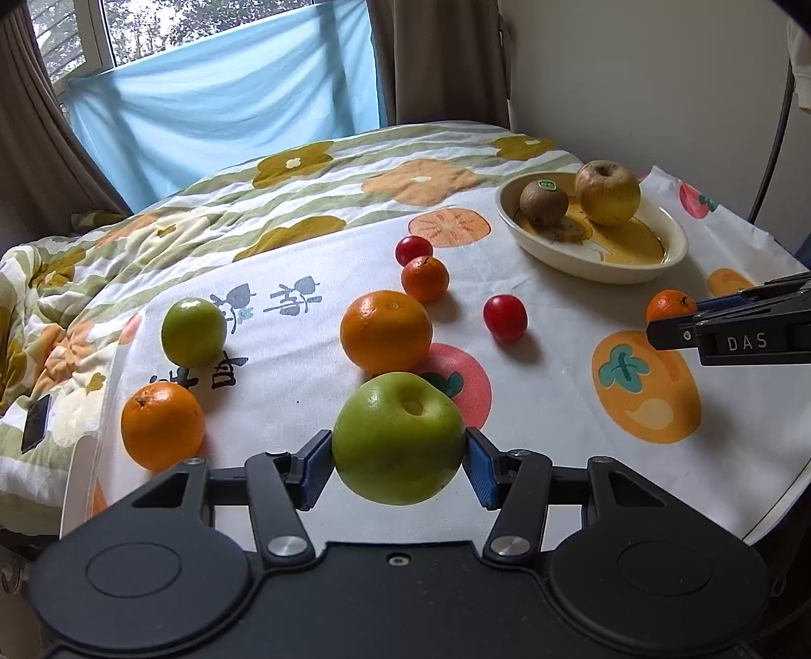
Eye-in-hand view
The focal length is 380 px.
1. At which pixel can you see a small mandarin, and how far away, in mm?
(425, 279), 279 millimetres
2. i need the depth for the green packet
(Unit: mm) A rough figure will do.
not in frame
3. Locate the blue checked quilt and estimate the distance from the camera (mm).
blue checked quilt not visible
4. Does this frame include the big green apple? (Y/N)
Y
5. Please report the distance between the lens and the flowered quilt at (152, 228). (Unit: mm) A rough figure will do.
884
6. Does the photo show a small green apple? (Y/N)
Y
